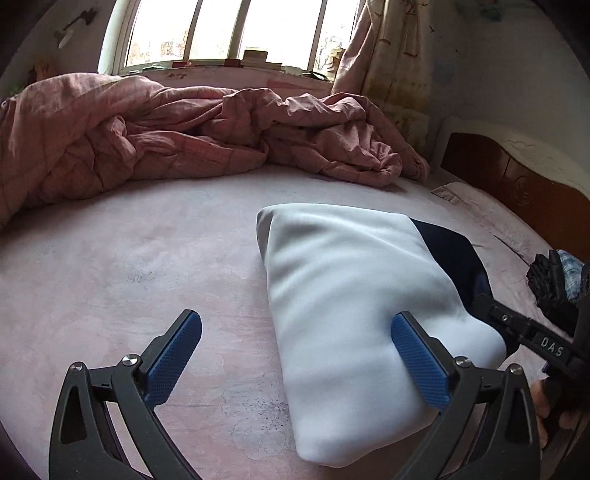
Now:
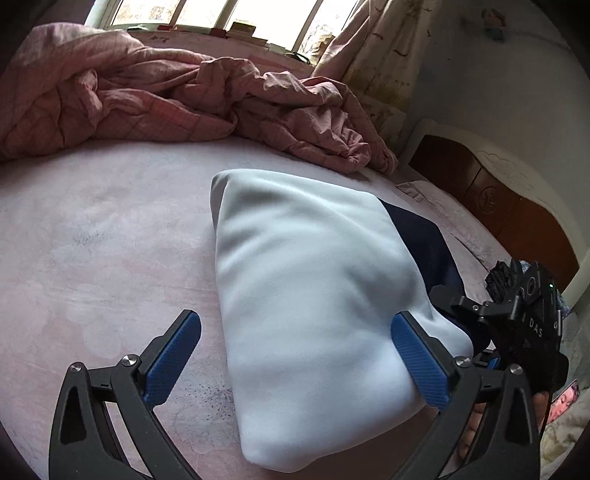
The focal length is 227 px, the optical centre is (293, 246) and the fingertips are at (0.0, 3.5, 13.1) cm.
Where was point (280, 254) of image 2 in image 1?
[327, 280]
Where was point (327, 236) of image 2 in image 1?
[367, 259]
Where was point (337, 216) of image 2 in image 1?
[374, 241]
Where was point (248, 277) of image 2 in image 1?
[300, 302]
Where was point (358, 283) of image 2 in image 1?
[397, 299]
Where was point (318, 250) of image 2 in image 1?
[360, 273]
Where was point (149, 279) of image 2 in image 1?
[205, 310]
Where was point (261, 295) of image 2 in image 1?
[313, 317]
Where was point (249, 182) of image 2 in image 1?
[295, 217]
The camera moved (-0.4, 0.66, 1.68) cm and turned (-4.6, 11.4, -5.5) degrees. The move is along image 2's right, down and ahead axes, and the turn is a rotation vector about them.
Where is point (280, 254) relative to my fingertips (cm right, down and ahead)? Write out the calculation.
Same point in image 1: (327, 280)
Lens distortion: small
With the camera's turn undone = (327, 280) rotated by (4.6, -11.4, 5.5) degrees = (279, 262)
Parallax in y = 262 - 254 = 8 px, too small to triangulate
Depth ~ 12.4 cm
Right of the camera = (x - centre x) * depth / focal length = (280 - 293) * 12.4 / 227 = -0.7 cm
Down from the camera = (y - centre y) * depth / focal length = (254 - 246) * 12.4 / 227 = 0.4 cm
Offset = (right, down, depth) - fingertips = (-0.7, 0.4, 12.4) - (0.0, 3.5, 13.1) = (-0.7, -3.1, -0.7) cm
If I closed now, would that point be between the fingertips? no
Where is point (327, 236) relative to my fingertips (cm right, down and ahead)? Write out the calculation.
Same point in image 1: (367, 259)
Lens distortion: too large to triangulate
Depth ~ 13.2 cm
Right of the camera = (x - centre x) * depth / focal length = (327 - 293) * 13.2 / 227 = 2.0 cm
Down from the camera = (y - centre y) * depth / focal length = (236 - 246) * 13.2 / 227 = -0.6 cm
Offset = (right, down, depth) - fingertips = (2.0, -0.6, 13.2) - (0.0, 3.5, 13.1) = (2.0, -4.1, 0.1) cm
If I closed now, would that point be between the fingertips? no
